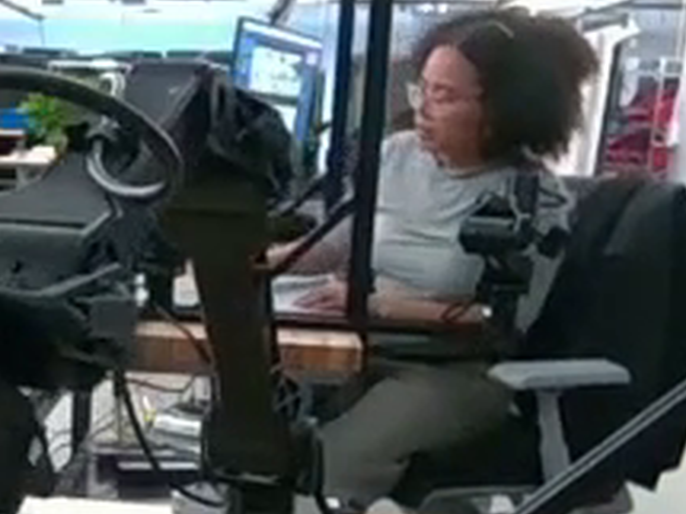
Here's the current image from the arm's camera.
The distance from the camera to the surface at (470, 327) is 2.0 m.
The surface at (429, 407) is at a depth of 1.9 m.
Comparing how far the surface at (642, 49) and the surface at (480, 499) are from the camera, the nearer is the surface at (480, 499).
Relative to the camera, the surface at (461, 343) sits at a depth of 2.0 m.
